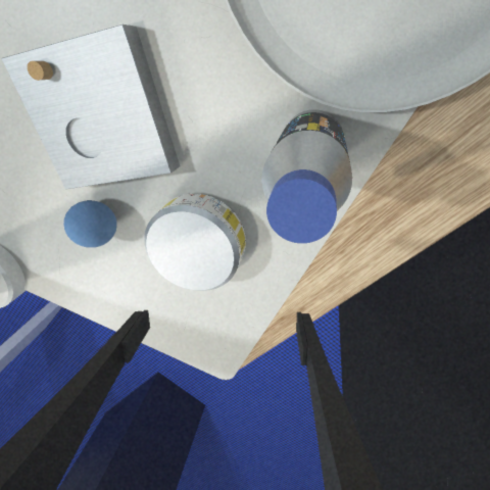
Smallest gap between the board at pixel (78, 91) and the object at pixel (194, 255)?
0.023 m

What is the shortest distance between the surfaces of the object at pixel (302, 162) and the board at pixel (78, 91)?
0.089 m

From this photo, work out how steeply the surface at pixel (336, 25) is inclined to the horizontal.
0°

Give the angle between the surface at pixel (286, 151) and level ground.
68°

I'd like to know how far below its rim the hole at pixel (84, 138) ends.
0.003 m

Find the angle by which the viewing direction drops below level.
58°

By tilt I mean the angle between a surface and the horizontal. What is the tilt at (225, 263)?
0°

